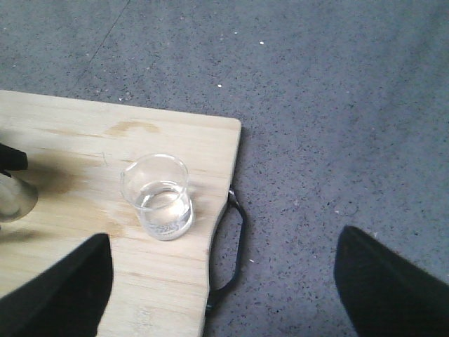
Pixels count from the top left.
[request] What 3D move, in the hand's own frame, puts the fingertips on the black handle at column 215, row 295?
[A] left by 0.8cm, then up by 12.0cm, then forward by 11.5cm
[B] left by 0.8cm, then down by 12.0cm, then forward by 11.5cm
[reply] [B]
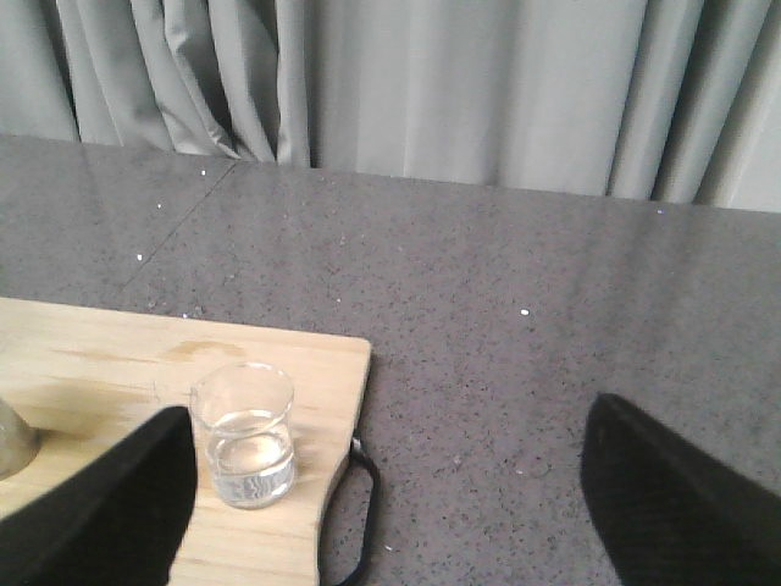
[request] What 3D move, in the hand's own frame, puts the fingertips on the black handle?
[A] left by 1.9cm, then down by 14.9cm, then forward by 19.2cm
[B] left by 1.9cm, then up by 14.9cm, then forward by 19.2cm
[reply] [A]
